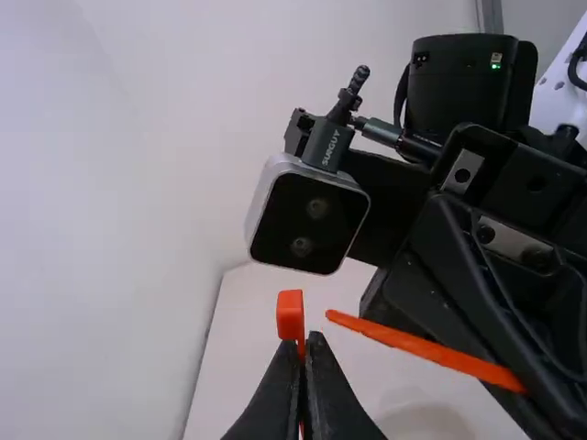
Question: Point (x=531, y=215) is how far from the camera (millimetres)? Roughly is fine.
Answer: 141

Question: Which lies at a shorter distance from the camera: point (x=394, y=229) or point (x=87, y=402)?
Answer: point (x=394, y=229)

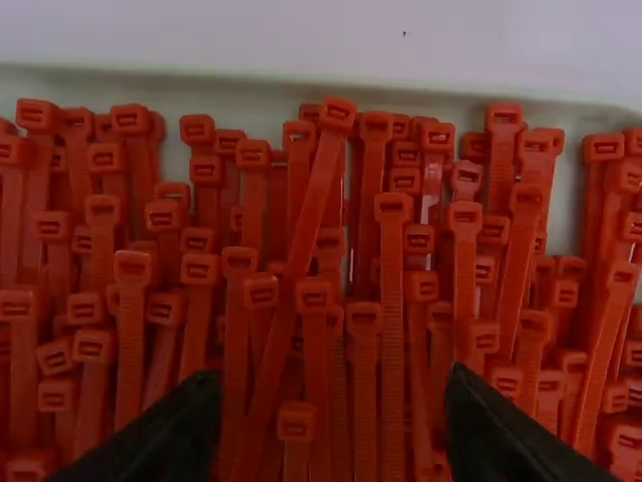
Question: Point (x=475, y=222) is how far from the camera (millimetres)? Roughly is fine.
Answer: 106

